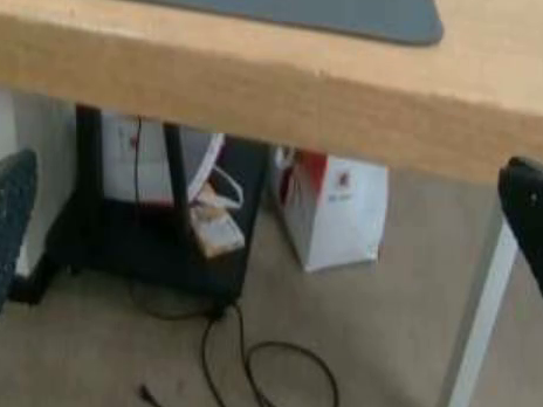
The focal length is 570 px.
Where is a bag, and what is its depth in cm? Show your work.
Location: (331, 199)
Endpoints: (280, 208), (385, 215)
Size in pixels = √((385 − 280)² + (215 − 208)²) = 105 px
Real size ≈ 24.5 cm
Depth = focal length × real size ÷ size in pixels = 570 × 24.5 ÷ 105 = 133.0 cm
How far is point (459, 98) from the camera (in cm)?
15.2
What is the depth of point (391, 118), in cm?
15.8
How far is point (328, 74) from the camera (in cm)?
16.0
